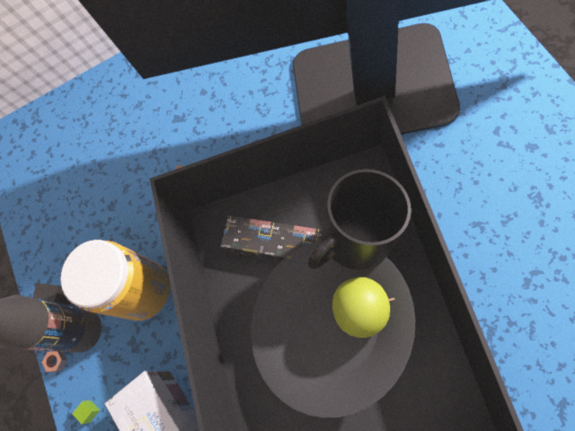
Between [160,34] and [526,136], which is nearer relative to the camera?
[160,34]

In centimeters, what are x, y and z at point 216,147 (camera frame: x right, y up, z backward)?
(-10.8, 10.2, -72.8)

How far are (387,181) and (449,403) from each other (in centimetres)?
27.2

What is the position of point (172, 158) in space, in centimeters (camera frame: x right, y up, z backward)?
(-17.4, 8.7, -73.6)

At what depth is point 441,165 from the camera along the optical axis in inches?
25.78

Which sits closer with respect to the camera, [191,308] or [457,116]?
[191,308]

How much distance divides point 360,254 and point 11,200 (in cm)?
58.3

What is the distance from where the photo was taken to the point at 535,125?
2.125 ft

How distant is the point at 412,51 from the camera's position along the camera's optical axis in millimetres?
704

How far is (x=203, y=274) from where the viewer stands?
666mm

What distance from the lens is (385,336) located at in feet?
1.746

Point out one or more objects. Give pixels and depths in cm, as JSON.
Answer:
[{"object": "block", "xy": [85, 412], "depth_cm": 62.3}, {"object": "bottle", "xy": [21, 322], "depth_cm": 53.1}, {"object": "nut", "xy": [49, 359], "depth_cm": 66.8}, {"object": "jar", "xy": [114, 281], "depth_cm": 54.8}]

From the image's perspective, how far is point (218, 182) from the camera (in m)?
0.646

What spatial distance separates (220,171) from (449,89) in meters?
0.338

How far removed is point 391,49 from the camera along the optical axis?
0.583 metres

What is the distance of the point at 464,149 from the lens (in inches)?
25.82

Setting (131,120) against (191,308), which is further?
(131,120)

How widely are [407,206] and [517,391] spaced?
0.262m
